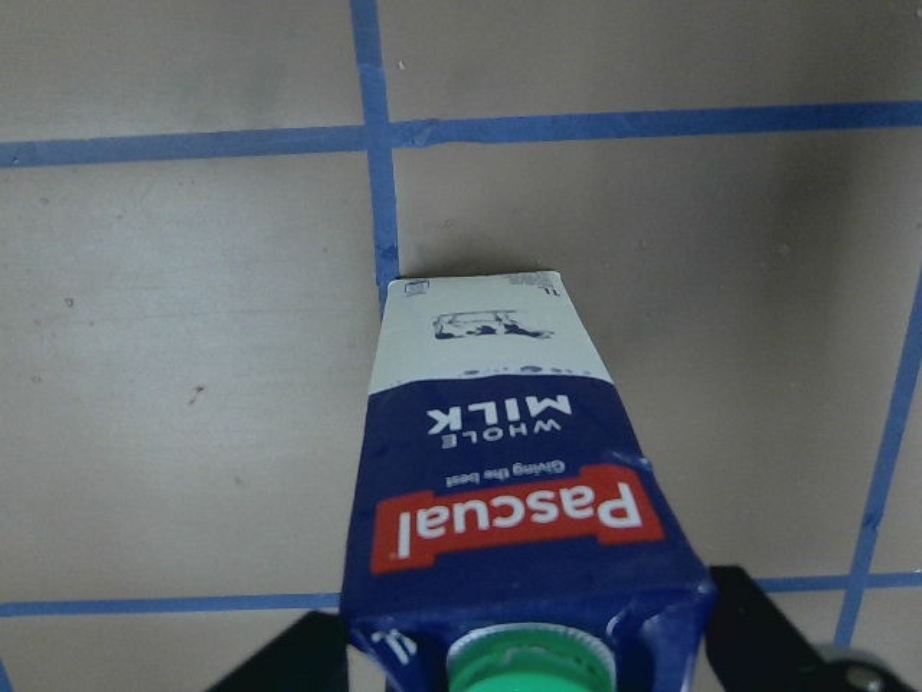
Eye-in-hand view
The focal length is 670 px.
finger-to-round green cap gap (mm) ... 48
